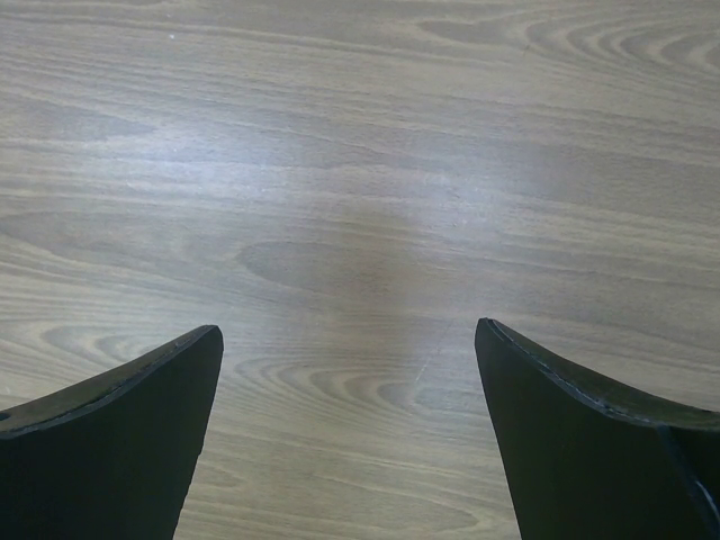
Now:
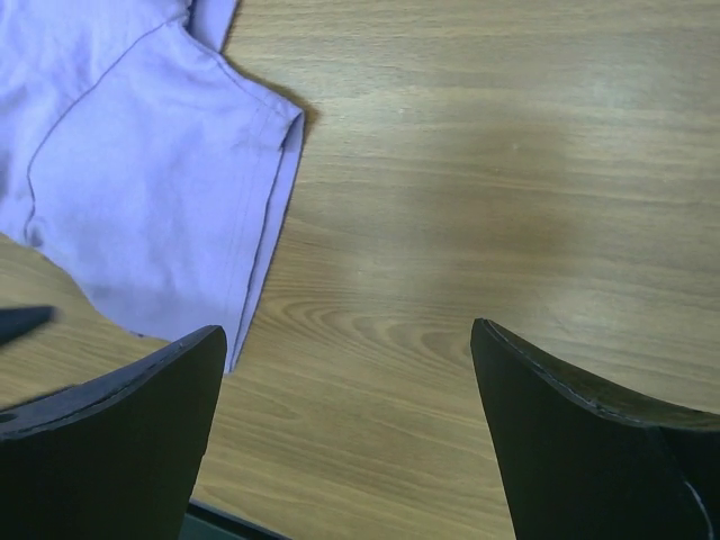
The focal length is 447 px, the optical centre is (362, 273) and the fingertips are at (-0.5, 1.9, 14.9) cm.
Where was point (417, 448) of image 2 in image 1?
[369, 501]
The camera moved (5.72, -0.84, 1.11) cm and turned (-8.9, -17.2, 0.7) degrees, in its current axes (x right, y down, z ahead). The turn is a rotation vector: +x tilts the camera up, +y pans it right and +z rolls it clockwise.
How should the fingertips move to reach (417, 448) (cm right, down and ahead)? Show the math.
Match in image 1: (369, 501)
Lens distortion: small
With the camera's turn undone = (369, 501) rotated by (8.9, 17.2, -0.7) degrees = (506, 427)
Parallax in x = 506 - 417 = 89 px
Pixels from centre = 506 - 362 = 144 px
Depth = (focal length * move right - pixels from centre * move ahead) / parallax = (447 * 5.72 - 144 * 1.11) / 89 = (2556.84 - 159.84) / 89 = 2397 / 89 = 26.9 cm
Right of the camera = (x - centre x) * depth / focal length = (417 - 362) * 26.9 / 447 = 3.3 cm
Down from the camera = (y - centre y) * depth / focal length = (448 - 273) * 26.9 / 447 = 10.5 cm
Offset = (right, down, depth) - fingertips = (3.3, 10.5, 26.9) - (-0.5, 1.9, 14.9) = (3.8, 8.6, 12.0) cm
Between the fingers? no
